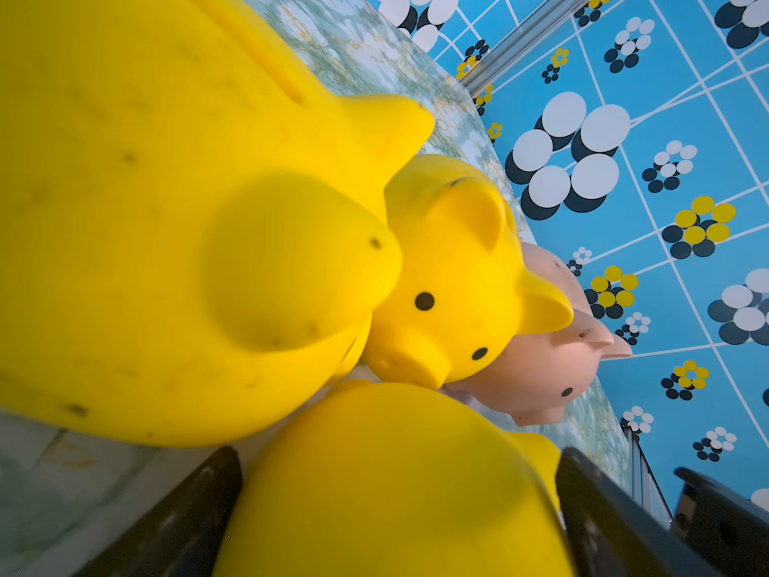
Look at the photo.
Would you say the pink pig is less than 90 mm from the gripper's fingertips? Answer: no
